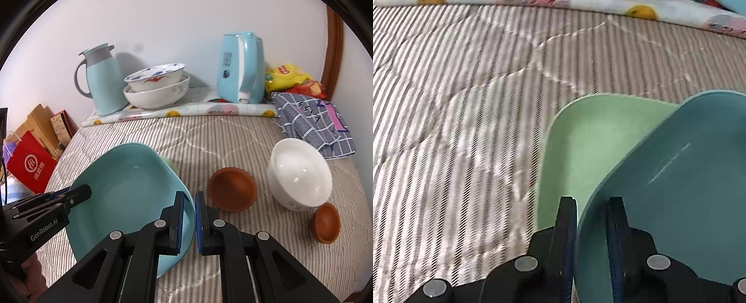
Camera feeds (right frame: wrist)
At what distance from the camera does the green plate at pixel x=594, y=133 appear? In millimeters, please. 218 mm.
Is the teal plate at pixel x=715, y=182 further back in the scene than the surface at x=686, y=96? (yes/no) No.
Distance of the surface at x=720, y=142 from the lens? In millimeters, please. 139 mm.
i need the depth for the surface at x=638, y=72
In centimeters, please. 27.0 cm.
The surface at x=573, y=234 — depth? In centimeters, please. 10.2 cm.
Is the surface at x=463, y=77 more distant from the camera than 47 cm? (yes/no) No.
